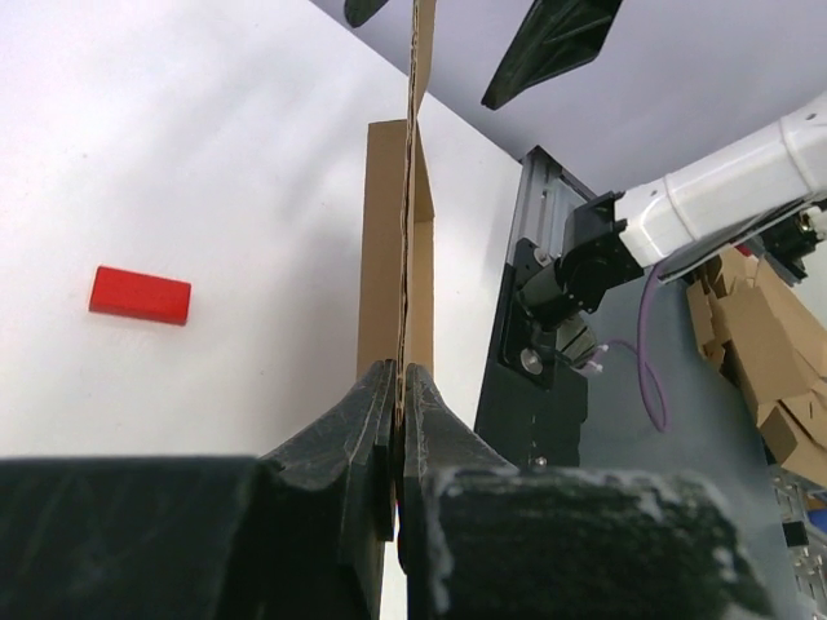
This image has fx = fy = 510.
Determine whether the red block at <124, 293> is narrower than 0.5in.
No
